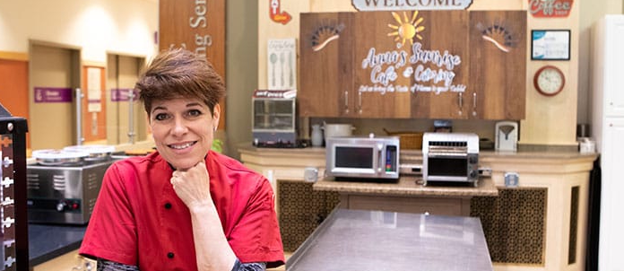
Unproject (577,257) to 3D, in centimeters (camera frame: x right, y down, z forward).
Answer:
(207, 95, 527)

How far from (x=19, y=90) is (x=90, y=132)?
1.87m

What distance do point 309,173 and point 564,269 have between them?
6.84 feet

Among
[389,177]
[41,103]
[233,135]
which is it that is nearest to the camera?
[389,177]

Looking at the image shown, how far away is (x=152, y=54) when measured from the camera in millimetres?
11311

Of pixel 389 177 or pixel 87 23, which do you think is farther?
pixel 87 23

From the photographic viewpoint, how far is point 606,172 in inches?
202

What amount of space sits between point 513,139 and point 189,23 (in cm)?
302

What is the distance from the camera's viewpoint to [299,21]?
18.2 ft

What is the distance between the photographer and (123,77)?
403 inches

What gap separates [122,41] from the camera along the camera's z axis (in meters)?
10.1

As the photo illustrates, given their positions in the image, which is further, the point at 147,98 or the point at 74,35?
the point at 74,35

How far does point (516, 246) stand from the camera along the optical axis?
5234 millimetres

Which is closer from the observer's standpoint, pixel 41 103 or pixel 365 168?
pixel 365 168

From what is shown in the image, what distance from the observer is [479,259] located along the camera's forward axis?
2.76 metres

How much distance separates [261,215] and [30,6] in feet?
24.0

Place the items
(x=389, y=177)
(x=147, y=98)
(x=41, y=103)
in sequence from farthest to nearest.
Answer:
(x=41, y=103)
(x=389, y=177)
(x=147, y=98)

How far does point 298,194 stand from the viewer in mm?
5511

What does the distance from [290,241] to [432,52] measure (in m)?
1.91

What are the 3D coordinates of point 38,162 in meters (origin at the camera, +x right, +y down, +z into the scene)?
(-1.44, 0.14, 3.61)

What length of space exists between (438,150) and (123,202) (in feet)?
11.5

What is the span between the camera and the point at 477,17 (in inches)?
204

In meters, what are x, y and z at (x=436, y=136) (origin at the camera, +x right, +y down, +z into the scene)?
(0.89, 0.01, 4.86)
